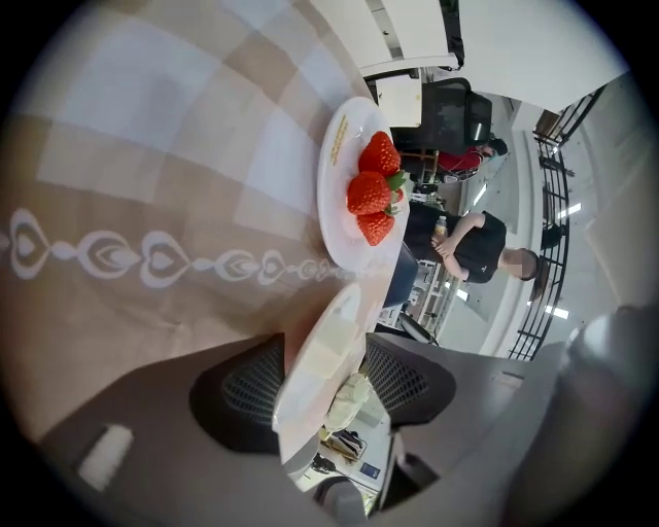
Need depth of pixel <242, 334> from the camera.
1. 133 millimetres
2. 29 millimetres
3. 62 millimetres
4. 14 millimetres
3
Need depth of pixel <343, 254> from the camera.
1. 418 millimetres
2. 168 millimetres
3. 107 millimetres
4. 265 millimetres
3
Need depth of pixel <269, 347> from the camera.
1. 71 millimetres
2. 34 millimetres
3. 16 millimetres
1
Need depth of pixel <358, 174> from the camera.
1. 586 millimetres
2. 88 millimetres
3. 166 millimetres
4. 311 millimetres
2
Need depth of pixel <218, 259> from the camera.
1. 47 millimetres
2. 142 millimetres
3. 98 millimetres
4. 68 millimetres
1
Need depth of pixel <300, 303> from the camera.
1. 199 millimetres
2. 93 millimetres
2
